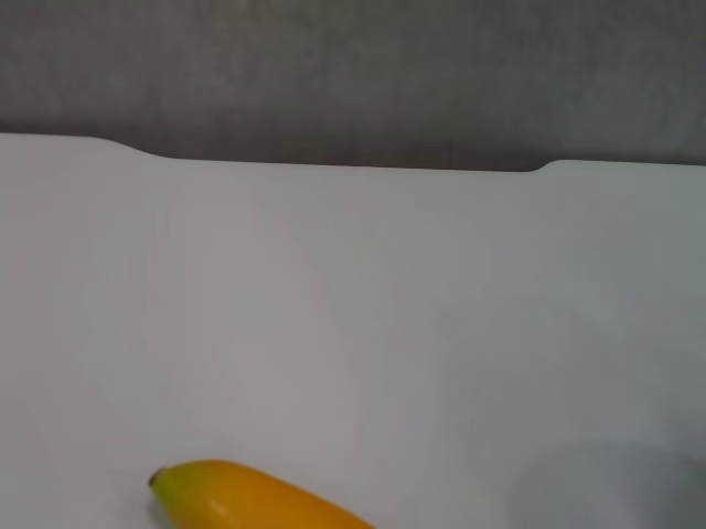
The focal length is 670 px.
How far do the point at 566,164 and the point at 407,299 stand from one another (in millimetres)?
277

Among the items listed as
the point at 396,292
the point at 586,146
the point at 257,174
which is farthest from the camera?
the point at 586,146

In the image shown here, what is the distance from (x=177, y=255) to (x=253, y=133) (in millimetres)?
157

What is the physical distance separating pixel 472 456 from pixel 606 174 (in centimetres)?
37.5

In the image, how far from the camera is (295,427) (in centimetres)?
32.8

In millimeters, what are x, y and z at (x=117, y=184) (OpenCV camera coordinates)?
(-154, -56, 458)

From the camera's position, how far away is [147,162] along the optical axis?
0.484 metres

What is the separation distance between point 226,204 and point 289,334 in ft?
0.424

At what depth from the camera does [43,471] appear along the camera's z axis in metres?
0.286

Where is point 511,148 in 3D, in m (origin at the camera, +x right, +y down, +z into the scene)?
(0.147, -0.106, 0.599)

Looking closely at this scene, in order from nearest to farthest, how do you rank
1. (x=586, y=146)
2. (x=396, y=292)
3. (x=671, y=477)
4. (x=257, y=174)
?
(x=671, y=477)
(x=396, y=292)
(x=257, y=174)
(x=586, y=146)

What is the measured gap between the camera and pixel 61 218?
0.419 metres

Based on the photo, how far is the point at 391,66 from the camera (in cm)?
51.3

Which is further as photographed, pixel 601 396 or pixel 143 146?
pixel 143 146

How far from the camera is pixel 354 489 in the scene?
307mm

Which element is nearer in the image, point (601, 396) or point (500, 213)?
point (601, 396)

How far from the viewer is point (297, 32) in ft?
1.566

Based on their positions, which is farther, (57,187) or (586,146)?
(586,146)

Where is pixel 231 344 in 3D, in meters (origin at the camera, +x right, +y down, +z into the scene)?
(-0.062, 0.042, 0.363)

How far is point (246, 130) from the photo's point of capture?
0.528 meters

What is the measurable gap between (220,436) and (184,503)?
0.060 meters

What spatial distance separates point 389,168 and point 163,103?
183 mm

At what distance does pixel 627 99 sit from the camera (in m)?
0.579
